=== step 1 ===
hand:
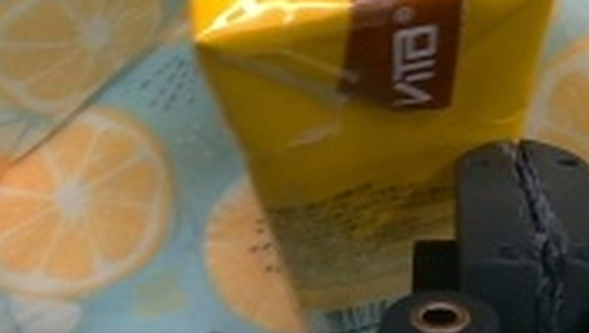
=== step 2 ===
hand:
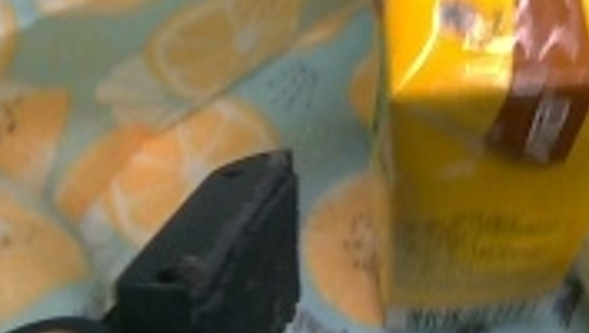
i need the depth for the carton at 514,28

94 millimetres

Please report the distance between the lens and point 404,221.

123 millimetres

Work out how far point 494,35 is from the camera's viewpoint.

94 millimetres

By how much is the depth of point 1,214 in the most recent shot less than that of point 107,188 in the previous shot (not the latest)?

25 millimetres

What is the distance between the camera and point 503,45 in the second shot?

94 millimetres

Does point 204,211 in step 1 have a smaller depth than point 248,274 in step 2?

no

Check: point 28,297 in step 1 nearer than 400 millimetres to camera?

yes

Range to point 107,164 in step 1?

192 millimetres

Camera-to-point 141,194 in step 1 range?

188 millimetres

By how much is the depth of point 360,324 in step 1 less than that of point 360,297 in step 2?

29 millimetres

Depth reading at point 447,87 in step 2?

92 millimetres

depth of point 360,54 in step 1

79 millimetres

